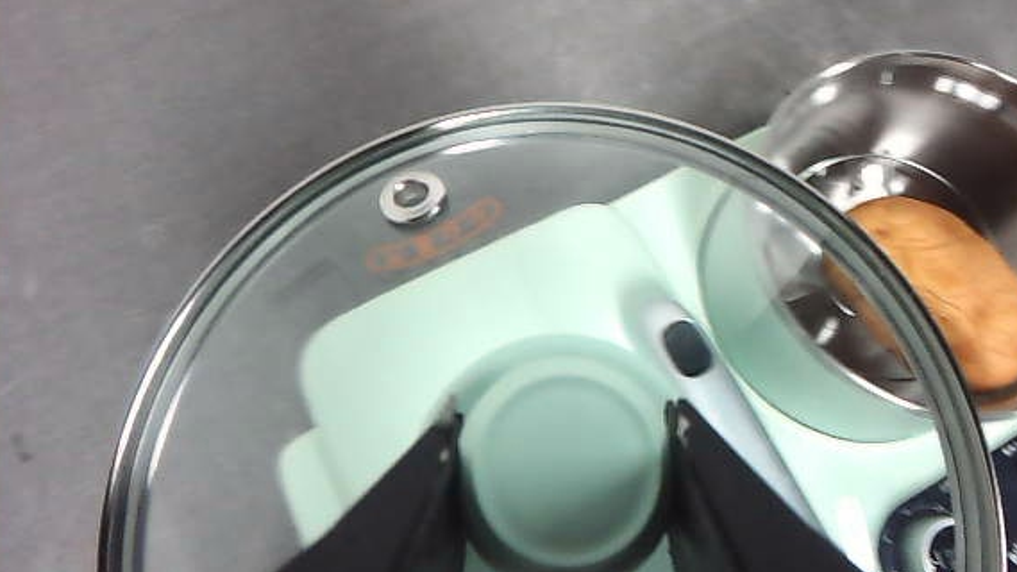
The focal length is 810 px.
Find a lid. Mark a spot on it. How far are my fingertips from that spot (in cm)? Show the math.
Where the fingertips would meet: pixel (572, 433), depth ≈ 12.3 cm
Lid: pixel (506, 265), depth ≈ 36.4 cm
Ahead = object depth − fingertip depth = 36.4 − 12.3 = 24.1 cm
Right of the fingertips ≈ -2.8 cm
Down from the fingertips ≈ -1.7 cm
Straight-line distance = √(ahead² + right² + down²) = √(24.1² + (-2.8)² + (-1.7)²) = 24.3 cm
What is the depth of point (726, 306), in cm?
36.8
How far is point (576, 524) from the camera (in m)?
0.104
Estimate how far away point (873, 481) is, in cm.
37.2
